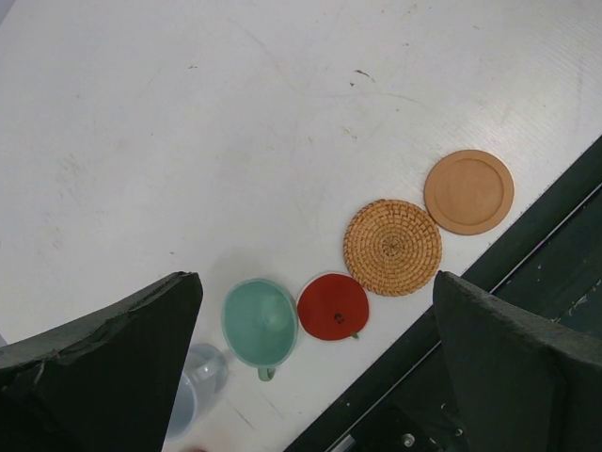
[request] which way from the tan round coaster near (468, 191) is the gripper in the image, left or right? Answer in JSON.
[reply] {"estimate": "left"}
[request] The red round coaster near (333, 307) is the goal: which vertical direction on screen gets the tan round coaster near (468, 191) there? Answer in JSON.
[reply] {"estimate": "down"}
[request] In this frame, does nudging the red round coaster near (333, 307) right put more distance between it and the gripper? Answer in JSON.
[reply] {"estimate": true}
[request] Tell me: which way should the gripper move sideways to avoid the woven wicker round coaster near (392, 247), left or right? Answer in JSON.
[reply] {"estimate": "left"}
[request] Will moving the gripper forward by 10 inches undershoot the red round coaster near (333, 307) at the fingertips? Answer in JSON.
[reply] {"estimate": false}
